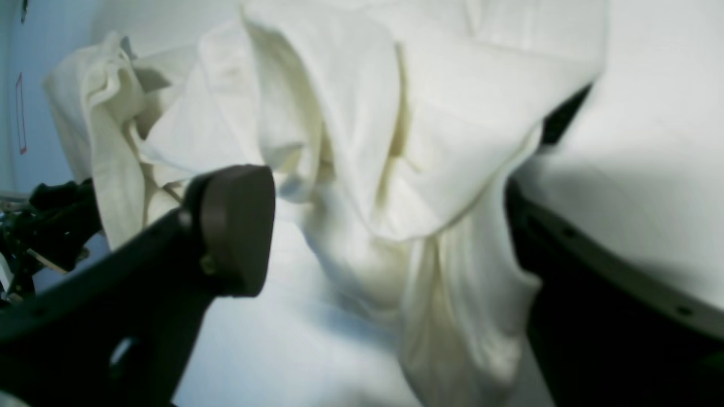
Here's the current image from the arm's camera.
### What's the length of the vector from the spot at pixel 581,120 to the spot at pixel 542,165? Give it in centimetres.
2.1 cm

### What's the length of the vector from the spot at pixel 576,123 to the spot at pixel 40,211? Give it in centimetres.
38.9 cm

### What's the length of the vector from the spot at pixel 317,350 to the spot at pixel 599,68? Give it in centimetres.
20.3 cm

